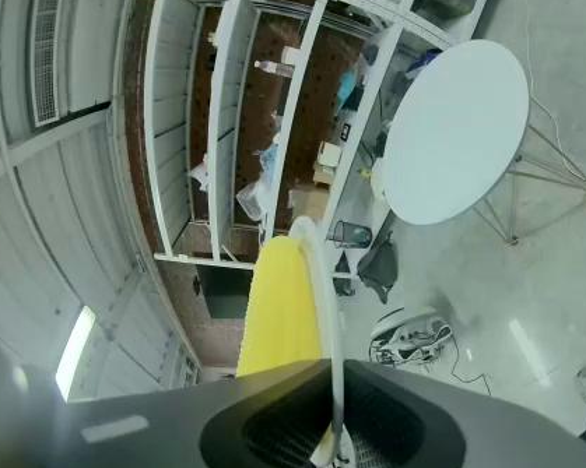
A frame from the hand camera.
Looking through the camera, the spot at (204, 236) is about 242cm away.
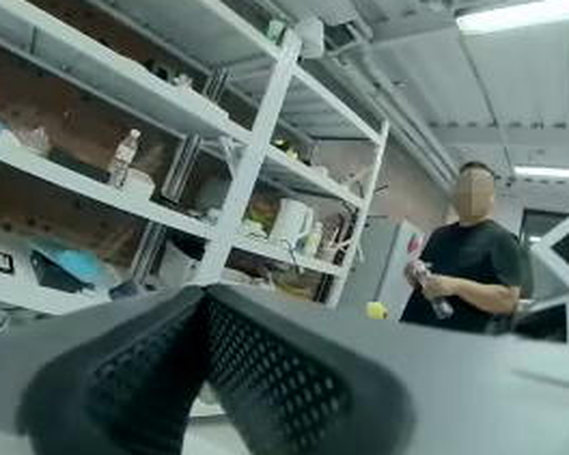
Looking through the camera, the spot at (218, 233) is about 130cm away.
